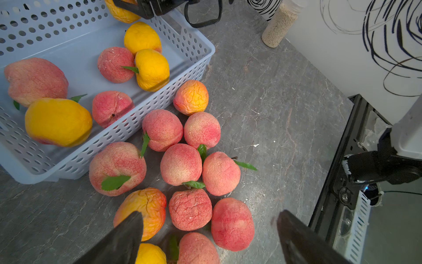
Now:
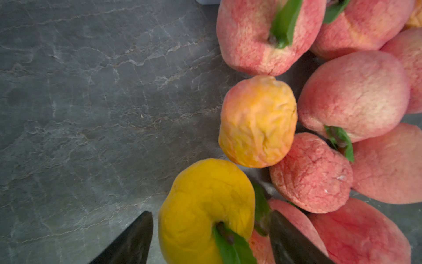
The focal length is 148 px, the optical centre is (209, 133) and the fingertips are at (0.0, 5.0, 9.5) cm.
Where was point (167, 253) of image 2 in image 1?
out of view
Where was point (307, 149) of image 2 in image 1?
[173, 205]
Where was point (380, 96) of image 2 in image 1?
[176, 170]
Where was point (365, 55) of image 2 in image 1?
[166, 153]
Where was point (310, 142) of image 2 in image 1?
[174, 199]
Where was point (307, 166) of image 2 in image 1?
[174, 215]
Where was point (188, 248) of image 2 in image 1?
out of view
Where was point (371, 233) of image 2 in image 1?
[222, 217]
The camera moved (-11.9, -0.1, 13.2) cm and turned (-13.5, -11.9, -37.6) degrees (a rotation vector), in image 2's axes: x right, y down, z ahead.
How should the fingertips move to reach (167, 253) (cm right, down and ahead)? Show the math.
In image 1: out of view, so can't triangulate
Depth by eye: about 8.3 cm
Right of the camera: about -2.4 cm
Down from the camera: about 6.4 cm
From the fingertips = (right, down, depth) - fingertips = (-2.4, 6.4, 8.3) - (0.0, 5.0, 9.5) = (-2.4, 1.4, -1.2) cm
Between the fingers? maybe
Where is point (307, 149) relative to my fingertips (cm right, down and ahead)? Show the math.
In image 1: (173, 205)
Lens distortion: small
Corrected for the turn = (173, 205) rotated by (13.5, 11.9, 37.6) degrees = (182, 142)
Parallax in x = 182 - 307 = -125 px
Pixels from centre = 182 - 209 = -27 px
Depth = (focal length * move right - pixels from centre * move ahead) / parallax = (148 * (-11.9) - (-27) * 13.2) / (-125) = (-1761.2 - (-356.4)) / (-125) = -1404.8 / (-125) = 11.2 cm
Right of the camera = (x - centre x) * depth / focal length = (307 - 209) * 11.2 / 148 = 7.4 cm
Down from the camera = (y - centre y) * depth / focal length = (149 - 133) * 11.2 / 148 = 1.2 cm
From the fingertips = (right, down, depth) - fingertips = (7.4, 1.2, 11.2) - (0.0, 5.0, 9.5) = (7.4, -3.8, 1.7) cm
Between the fingers? no
